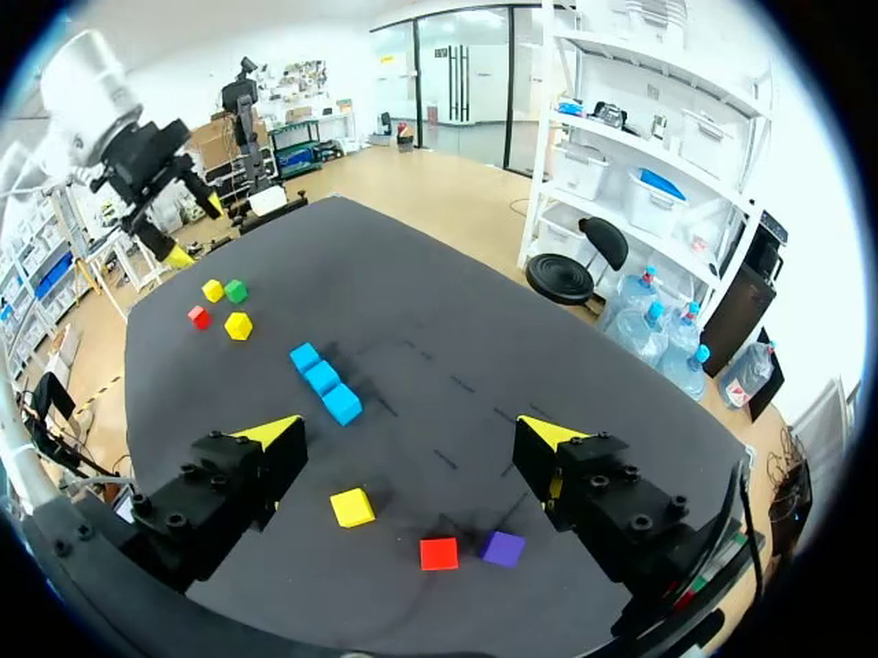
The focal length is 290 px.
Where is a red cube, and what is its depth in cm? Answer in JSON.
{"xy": [436, 551], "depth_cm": 18.6}
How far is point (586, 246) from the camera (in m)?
1.310
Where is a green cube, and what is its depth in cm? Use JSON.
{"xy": [236, 291], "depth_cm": 44.2}
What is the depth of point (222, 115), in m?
2.113
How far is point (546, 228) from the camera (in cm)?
143.5
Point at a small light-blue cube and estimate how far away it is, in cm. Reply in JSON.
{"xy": [343, 403], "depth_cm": 29.2}
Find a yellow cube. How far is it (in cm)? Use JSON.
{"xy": [351, 507], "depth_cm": 21.4}
